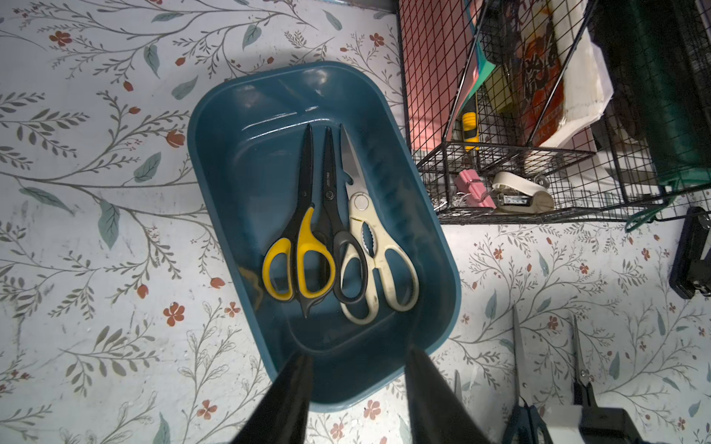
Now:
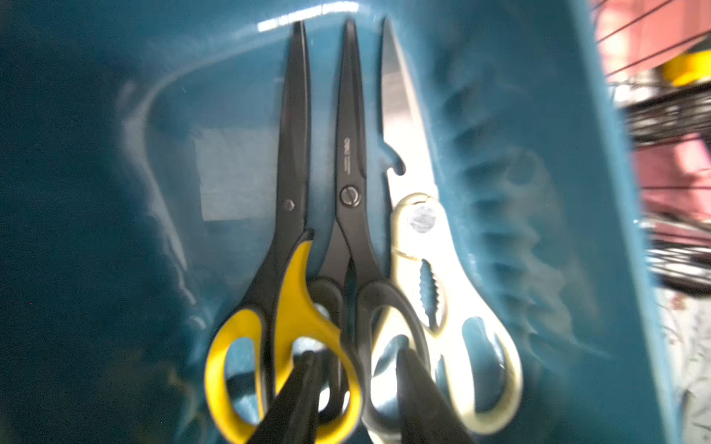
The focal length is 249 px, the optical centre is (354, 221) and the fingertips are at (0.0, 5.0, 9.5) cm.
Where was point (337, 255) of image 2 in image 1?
[324, 220]
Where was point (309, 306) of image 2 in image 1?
[312, 237]
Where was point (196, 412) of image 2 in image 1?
[257, 286]
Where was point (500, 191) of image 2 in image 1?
[391, 187]
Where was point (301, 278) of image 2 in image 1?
[308, 225]
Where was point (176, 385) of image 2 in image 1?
[248, 273]
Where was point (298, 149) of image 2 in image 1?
[308, 172]
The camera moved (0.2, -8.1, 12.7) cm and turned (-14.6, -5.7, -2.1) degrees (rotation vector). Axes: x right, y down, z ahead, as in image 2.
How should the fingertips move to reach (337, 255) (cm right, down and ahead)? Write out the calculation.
In image 1: (324, 220)
Lens distortion: small
Without the rotation = (324, 220) rotated by (14.6, 5.7, 2.1) degrees = (350, 155)
Disparity in y = 155 - 255 = -100 px
Pixels from centre = 155 - 221 = -66 px
Depth = (focal length * move down - pixels from centre * move ahead) / disparity = (249 * (-8.1) - (-66) * 12.7) / (-100) = (-2016.9 - (-838.2)) / (-100) = -1178.7 / (-100) = 11.8 cm
Right of the camera = (x - centre x) * depth / focal length = (337 - 354) * 11.8 / 249 = -0.8 cm
Down from the camera = (y - centre y) * depth / focal length = (255 - 221) * 11.8 / 249 = 1.6 cm
Offset = (right, down, depth) - fingertips = (-0.8, 1.6, 11.8) - (0.0, 5.0, 9.5) = (-0.8, -3.4, 2.3) cm
Between the fingers? no
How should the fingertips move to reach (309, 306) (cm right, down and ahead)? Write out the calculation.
In image 1: (312, 237)
Lens distortion: small
Without the rotation = (312, 237) rotated by (14.6, 5.7, 2.1) degrees = (337, 172)
Disparity in y = 172 - 306 = -134 px
Pixels from centre = 172 - 221 = -49 px
Depth = (focal length * move down - pixels from centre * move ahead) / disparity = (249 * (-8.1) - (-49) * 12.7) / (-134) = (-2016.9 - (-622.3)) / (-134) = -1394.6 / (-134) = 10.4 cm
Right of the camera: about -1.9 cm
Down from the camera: about 3.3 cm
Offset = (right, down, depth) - fingertips = (-1.9, 3.3, 10.4) - (0.0, 5.0, 9.5) = (-1.9, -1.7, 0.9) cm
Between the fingers? no
